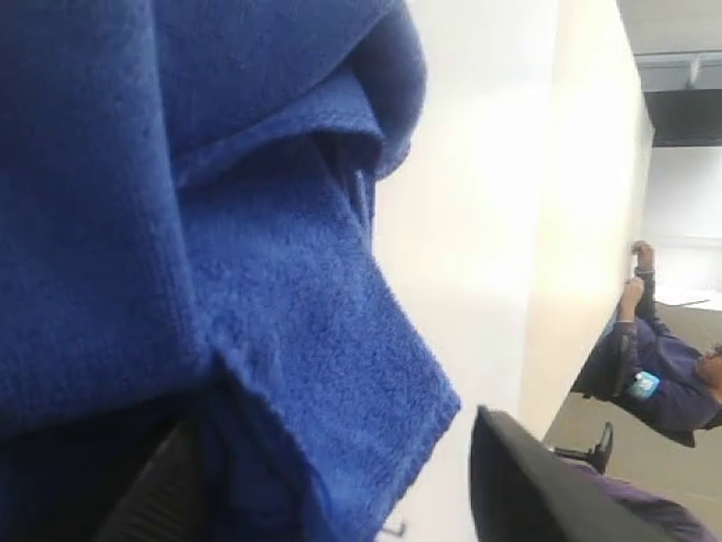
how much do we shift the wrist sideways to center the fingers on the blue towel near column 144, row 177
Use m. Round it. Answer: Roughly 0.03 m to the left for the blue towel near column 144, row 177.
